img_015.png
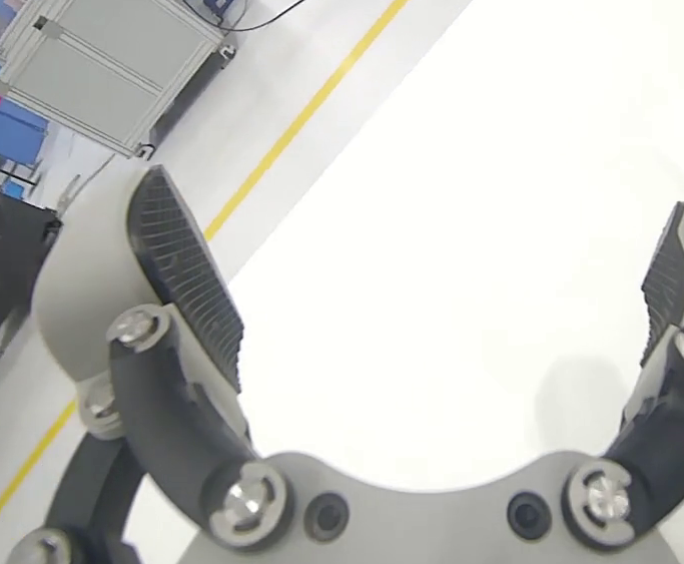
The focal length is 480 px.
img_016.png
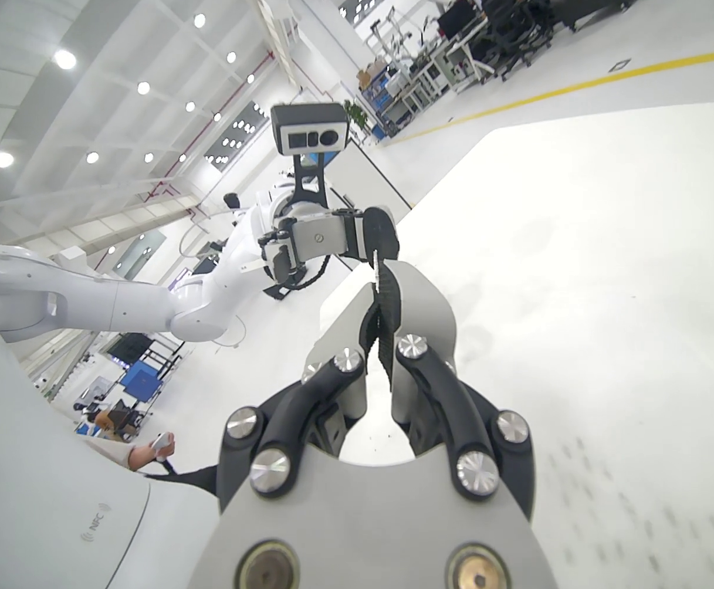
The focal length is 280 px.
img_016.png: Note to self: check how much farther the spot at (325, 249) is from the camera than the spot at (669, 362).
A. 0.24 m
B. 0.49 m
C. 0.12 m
C
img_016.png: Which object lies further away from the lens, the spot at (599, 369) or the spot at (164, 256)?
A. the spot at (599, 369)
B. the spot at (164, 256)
B
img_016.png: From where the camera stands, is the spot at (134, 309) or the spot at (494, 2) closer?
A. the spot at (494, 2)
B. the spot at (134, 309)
B
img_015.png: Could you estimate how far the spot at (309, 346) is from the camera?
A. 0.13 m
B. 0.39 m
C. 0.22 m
B
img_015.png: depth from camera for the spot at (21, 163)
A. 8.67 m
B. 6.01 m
B
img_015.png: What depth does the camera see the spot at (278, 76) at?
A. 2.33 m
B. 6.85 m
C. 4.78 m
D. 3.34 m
A
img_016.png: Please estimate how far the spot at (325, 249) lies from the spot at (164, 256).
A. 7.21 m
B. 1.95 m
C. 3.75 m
A
